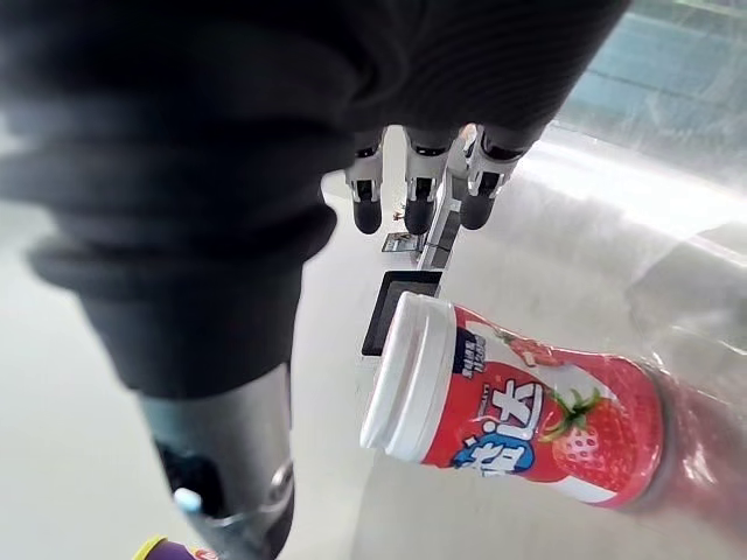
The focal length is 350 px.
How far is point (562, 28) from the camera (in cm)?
6.0
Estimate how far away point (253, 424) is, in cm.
7.0
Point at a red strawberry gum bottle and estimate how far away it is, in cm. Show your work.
Location: (479, 397)
Endpoints: (381, 368), (662, 446)
Apparent span = sqrt((662 - 381)^2 + (446 - 368)^2) = 292 px
True span: about 10.9 cm
Distance = focal length * true span / apparent span = 350 * 10.9 / 292 = 13.1 cm
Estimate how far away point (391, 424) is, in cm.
12.7
